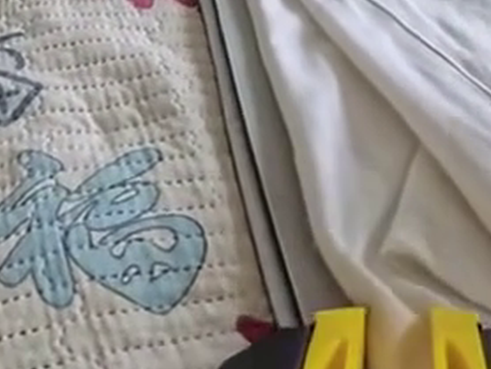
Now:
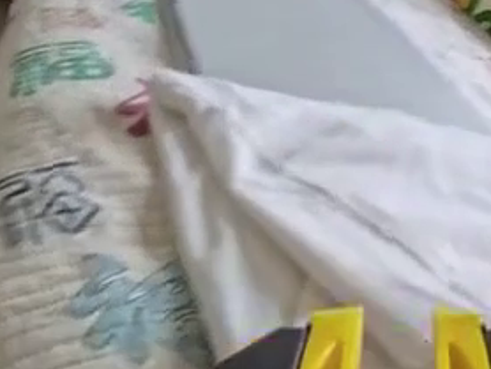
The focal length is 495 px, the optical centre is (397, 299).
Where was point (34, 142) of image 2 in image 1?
out of view
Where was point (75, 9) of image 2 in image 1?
out of view
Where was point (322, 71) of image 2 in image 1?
out of view
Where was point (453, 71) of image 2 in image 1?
out of view
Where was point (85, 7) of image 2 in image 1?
out of view
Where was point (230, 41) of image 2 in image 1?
out of view
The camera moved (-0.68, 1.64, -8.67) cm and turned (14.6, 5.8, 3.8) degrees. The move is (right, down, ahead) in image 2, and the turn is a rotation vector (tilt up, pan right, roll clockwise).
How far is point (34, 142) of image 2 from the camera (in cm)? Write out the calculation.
Same point in image 1: out of view, so can't triangulate
Estimated depth ≈ 28.3 cm
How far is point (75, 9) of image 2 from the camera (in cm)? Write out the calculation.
Same point in image 1: out of view, so can't triangulate
Estimated depth ≈ 42.8 cm
